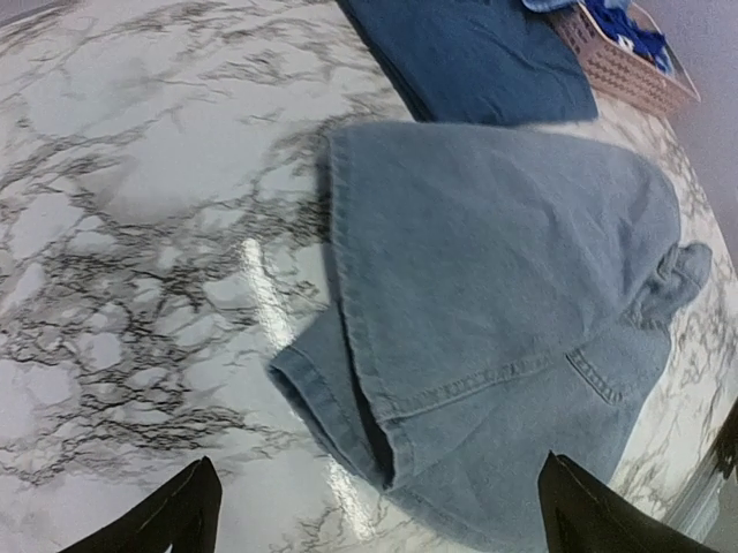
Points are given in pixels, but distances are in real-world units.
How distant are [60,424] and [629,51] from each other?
2.094 ft

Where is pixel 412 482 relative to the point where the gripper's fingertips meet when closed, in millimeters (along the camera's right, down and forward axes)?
(21, 70, 128)

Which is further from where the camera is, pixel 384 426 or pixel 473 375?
pixel 473 375

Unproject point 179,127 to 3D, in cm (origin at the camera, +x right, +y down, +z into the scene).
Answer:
(-13.8, -11.0, 23.4)

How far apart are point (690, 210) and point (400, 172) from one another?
50.5 cm

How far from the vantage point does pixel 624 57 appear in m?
0.357

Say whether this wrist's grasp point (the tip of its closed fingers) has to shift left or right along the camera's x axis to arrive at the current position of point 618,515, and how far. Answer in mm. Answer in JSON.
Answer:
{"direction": "right", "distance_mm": 48}

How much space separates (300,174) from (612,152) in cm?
30.7

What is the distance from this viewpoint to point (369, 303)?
22.4 cm

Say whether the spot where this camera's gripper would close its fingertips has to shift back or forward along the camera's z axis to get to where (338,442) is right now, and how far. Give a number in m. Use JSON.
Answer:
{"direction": "forward", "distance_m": 0.115}

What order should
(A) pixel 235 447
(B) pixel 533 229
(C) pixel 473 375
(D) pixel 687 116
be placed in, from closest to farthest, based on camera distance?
(A) pixel 235 447, (C) pixel 473 375, (B) pixel 533 229, (D) pixel 687 116

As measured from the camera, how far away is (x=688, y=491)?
1.039 ft

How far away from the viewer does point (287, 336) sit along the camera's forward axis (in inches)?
8.88

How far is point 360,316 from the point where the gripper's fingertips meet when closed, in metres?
0.133

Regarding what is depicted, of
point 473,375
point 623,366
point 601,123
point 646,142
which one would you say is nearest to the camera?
point 473,375

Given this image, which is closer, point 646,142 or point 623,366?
point 623,366

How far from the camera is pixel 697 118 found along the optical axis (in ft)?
1.568

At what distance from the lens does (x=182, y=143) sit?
0.232 metres

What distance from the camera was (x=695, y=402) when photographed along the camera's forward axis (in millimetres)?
349

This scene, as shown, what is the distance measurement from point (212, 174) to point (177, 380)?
13.2 centimetres

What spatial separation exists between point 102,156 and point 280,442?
22.3 centimetres

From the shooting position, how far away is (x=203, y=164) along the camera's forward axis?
234 millimetres

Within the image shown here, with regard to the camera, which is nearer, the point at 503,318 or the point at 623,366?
the point at 503,318

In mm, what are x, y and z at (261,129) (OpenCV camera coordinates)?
(-82, -110, 254)

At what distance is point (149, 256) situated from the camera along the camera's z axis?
0.209m

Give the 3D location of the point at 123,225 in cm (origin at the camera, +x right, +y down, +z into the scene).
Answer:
(-15.8, -3.7, 20.7)

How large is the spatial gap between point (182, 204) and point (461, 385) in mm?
207
